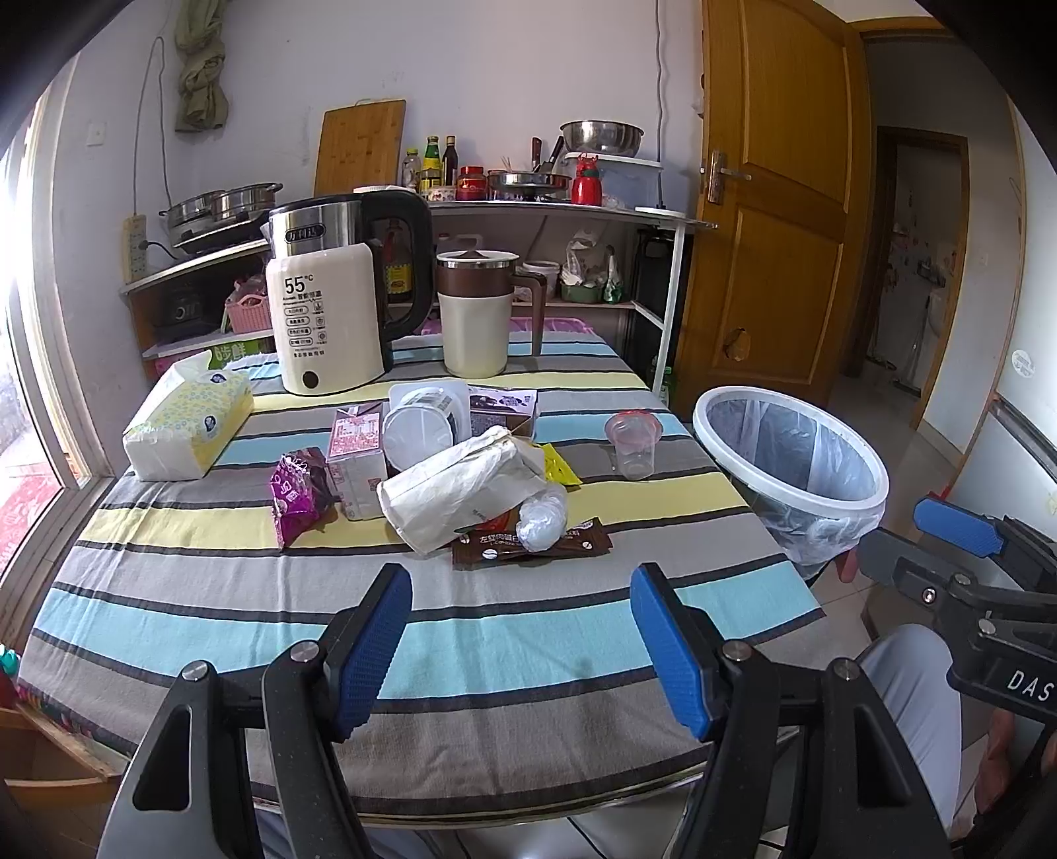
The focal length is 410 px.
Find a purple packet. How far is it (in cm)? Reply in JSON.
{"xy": [298, 496], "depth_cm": 23.4}
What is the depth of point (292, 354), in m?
0.385
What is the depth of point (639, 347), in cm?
138.7
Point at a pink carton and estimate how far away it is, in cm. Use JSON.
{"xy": [357, 460], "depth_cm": 23.2}
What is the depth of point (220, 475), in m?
0.285
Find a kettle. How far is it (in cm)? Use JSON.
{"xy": [328, 311], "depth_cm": 36.7}
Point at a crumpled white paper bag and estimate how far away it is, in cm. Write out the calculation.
Position in the image: (456, 489)
Opposite edges: (445, 449), (484, 521)
Apparent span = sqrt((484 - 445)^2 + (521 - 449)^2) = 82 px
True span: about 4.6 cm
Depth = focal length * true span / apparent span = 410 * 4.6 / 82 = 23.0 cm
